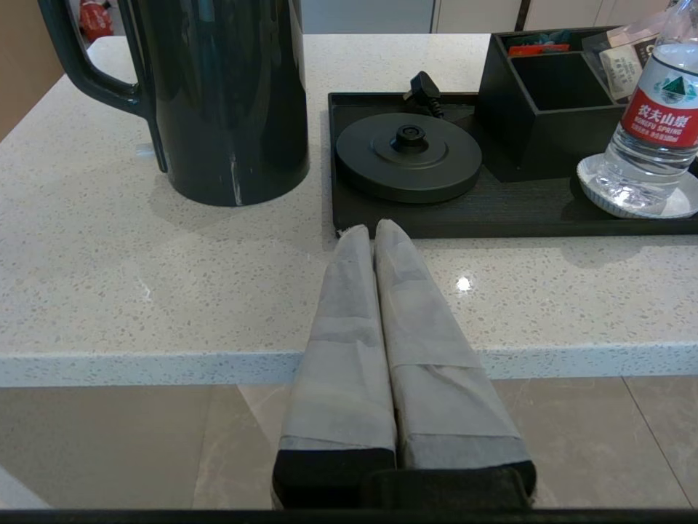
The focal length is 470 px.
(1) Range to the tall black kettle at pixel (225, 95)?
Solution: about 37.0 cm
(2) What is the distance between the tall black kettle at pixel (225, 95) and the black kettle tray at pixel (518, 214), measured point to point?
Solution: about 27.2 cm
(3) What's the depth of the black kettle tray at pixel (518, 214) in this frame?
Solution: about 43.7 cm
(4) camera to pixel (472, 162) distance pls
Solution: about 46.2 cm
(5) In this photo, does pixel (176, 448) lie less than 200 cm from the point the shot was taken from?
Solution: yep
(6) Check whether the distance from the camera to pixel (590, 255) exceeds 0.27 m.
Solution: yep
